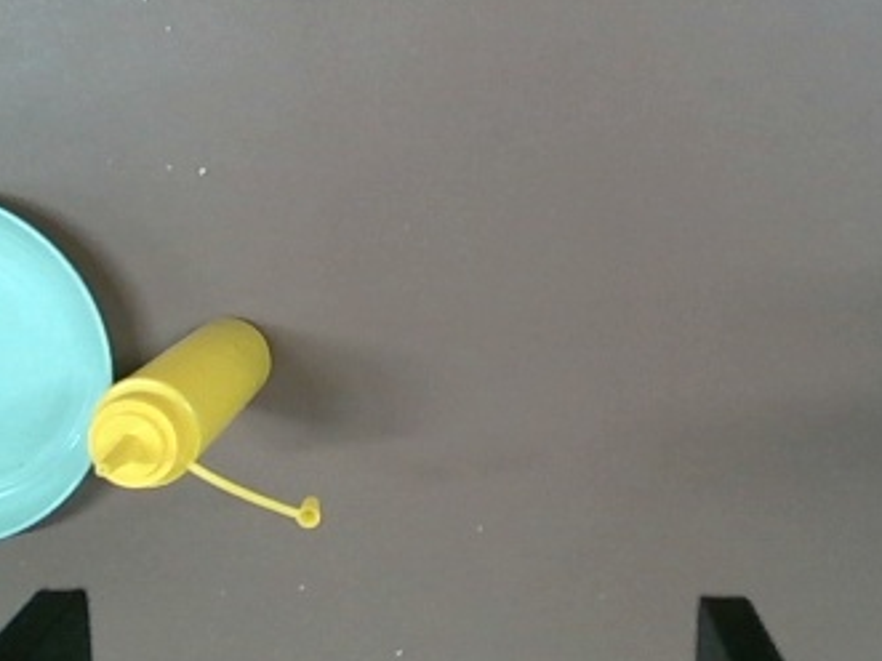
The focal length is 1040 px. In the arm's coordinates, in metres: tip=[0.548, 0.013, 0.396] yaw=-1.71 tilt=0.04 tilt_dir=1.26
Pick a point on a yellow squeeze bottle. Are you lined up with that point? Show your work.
Yellow squeeze bottle: pixel (174, 406)
Going straight down, the gripper lands at: (475, 274)
Error right in the image ~ -0.121 m
Error up in the image ~ -0.035 m
Image right, in the arm's axes = (cos(yaw), sin(yaw)) = (cos(-1.71), sin(-1.71)) = (-0.139, -0.990)
Image up, in the arm's axes = (-sin(yaw), cos(yaw)) = (0.990, -0.139)
Move = error right * image right + error up * image up = -0.121 * (-0.139, -0.990) + (-0.035) * (0.990, -0.139) = (-0.018, 0.125) m
New position = tip + move = (0.548, 0.013) + (-0.018, 0.125) = (0.530, 0.138) m
Length of the move = sqrt((-0.018)**2 + 0.125**2) = 0.126 m
Lined up (within 0.02 m)? 0.126 >= 0.02, so no
